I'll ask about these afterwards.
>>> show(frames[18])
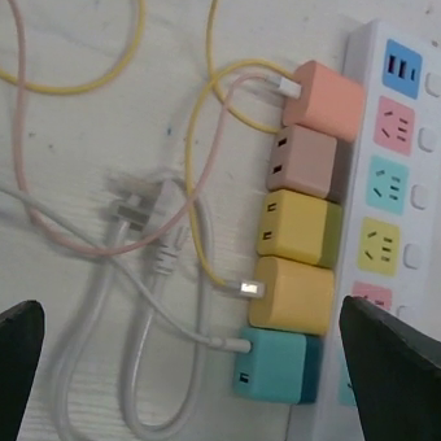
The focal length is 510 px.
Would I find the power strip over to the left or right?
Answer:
right
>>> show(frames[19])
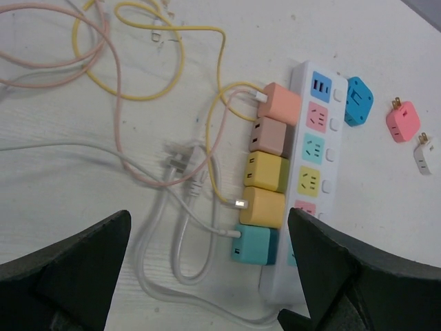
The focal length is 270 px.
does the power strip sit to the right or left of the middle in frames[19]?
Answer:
right
